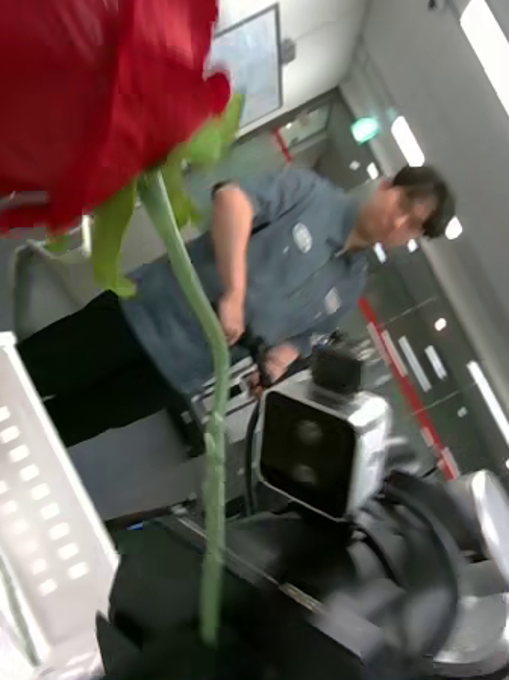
Q1. So which is further, the point at (299, 482) or the point at (171, 320)? Use a full sentence.
A1. Out of the point at (299, 482) and the point at (171, 320), the one further from the camera is the point at (171, 320).

Q2. Figure out whether the point at (459, 427) or the point at (453, 64) is nearer the camera. Use a full sentence.
A2. Looking at the point at (453, 64) and the point at (459, 427), what sits nearer the lens is the point at (453, 64).

Q3. Depth reading at the point at (255, 641)? Use a full sentence.
A3. In camera coordinates, the point at (255, 641) has a depth of 0.19 m.

Q4. Please report the distance between the lens and the point at (96, 415). Use a full sentence.
A4. The distance between the camera and the point at (96, 415) comes out to 1.54 m.

Q5. Tell me how far into the scene the point at (68, 606) sits, measured from the camera. Use a full sentence.
A5. The camera sees the point at (68, 606) at a depth of 0.70 m.

